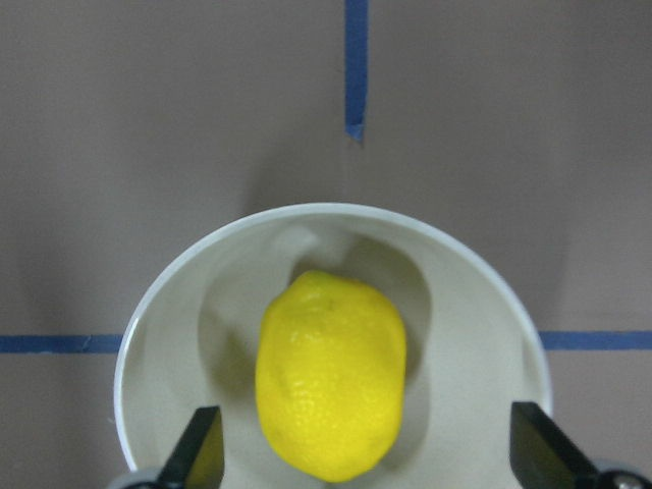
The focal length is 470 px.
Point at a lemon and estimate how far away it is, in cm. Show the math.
Pixel: (331, 346)
Opposite edges: (255, 371), (404, 381)
Span in pixels = √((404 - 255)² + (381 - 371)²) = 149 px
Real span ≈ 5.8 cm
Depth = focal length · real span / span in pixels = 470 · 5.8 / 149 = 18.3 cm
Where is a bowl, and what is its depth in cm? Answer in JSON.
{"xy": [186, 357], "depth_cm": 20.1}
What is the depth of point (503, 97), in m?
0.203
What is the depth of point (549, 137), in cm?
20.6
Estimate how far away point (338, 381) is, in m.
0.171
